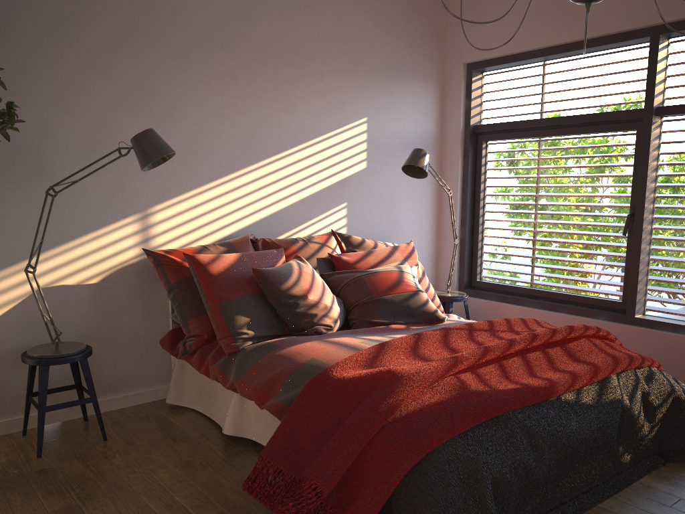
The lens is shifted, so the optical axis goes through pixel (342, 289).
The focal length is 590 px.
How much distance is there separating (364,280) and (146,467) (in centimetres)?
163

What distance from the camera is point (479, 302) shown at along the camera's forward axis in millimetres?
4979

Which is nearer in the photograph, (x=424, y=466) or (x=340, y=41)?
(x=424, y=466)

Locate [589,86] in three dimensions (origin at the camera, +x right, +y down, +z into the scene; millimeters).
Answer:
(1772, -1459, 4247)

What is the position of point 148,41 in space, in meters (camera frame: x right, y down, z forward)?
(-1.12, -1.44, 3.43)

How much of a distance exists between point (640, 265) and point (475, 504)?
8.82 ft

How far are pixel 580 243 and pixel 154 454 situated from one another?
3292 millimetres

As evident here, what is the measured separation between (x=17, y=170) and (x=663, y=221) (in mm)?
3940

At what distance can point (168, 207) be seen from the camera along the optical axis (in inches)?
143

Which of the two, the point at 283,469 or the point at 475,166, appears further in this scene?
the point at 475,166

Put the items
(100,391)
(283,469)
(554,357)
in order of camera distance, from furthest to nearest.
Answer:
(100,391), (554,357), (283,469)

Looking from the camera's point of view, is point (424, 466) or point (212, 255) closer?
point (424, 466)

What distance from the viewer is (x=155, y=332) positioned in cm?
369

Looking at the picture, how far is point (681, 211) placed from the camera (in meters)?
3.86

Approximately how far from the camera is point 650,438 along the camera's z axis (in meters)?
2.87

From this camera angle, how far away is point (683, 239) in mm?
3865

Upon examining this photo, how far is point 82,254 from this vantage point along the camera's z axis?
3.35m

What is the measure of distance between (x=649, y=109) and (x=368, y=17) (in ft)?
6.81

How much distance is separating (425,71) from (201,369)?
3120mm

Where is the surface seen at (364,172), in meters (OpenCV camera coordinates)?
(0.17, -0.91, 4.60)

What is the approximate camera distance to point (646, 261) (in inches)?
159

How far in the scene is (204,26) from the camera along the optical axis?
363 centimetres

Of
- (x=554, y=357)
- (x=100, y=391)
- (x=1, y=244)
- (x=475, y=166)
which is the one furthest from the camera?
(x=475, y=166)
